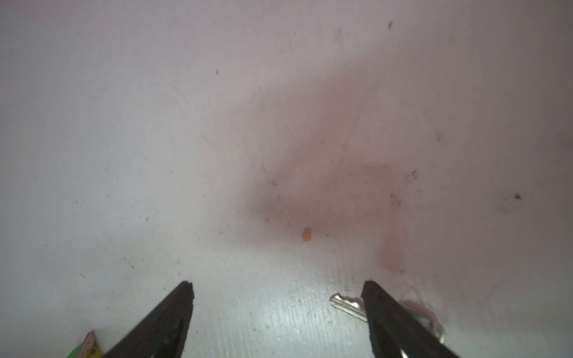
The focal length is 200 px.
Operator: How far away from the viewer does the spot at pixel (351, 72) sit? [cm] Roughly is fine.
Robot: Around 11 cm.
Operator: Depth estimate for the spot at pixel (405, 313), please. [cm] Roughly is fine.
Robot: Around 7 cm.
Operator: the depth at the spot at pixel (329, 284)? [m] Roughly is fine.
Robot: Around 0.12 m.
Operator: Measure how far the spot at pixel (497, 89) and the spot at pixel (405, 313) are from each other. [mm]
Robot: Around 103 mm.
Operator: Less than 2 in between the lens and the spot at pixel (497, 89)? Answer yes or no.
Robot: No.
